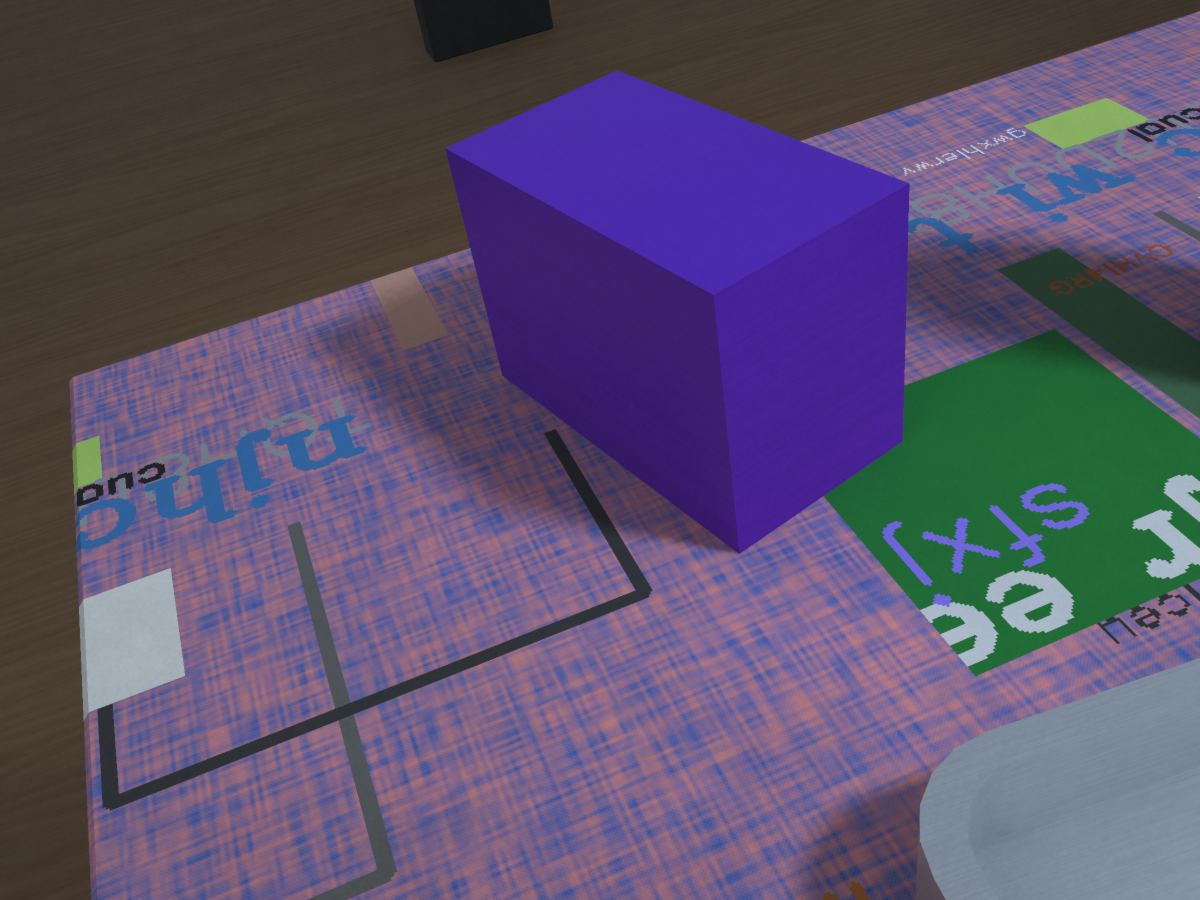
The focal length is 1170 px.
What is the Euclidean distance between the surface at (x=1165, y=739) and the block at (x=693, y=295)? Roughly is fine.
about 12 cm
Where along the depth axis is the surface at (x=1165, y=739), counting from the camera? Roughly is fine.
about 20 cm
From where this photo was taken, how far away is the surface at (x=1197, y=633)? Roughly is fine.
about 24 cm
